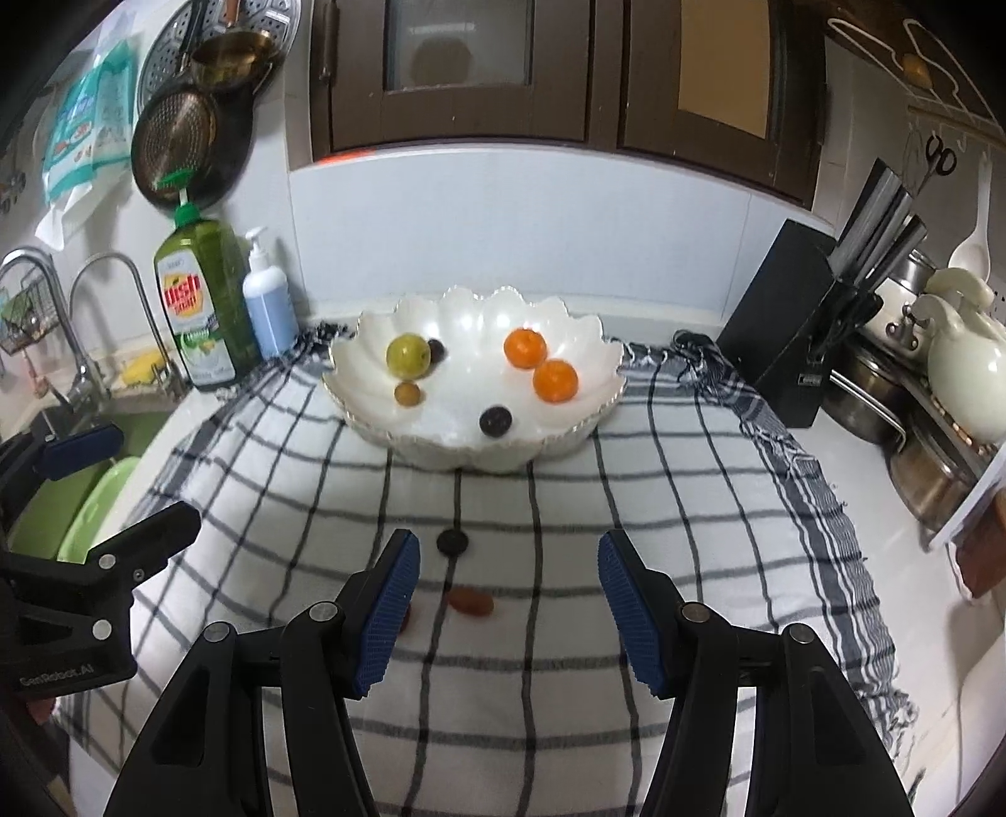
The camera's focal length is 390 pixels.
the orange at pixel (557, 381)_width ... 45 millimeters
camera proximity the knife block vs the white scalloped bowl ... the knife block
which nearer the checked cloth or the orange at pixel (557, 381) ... the checked cloth
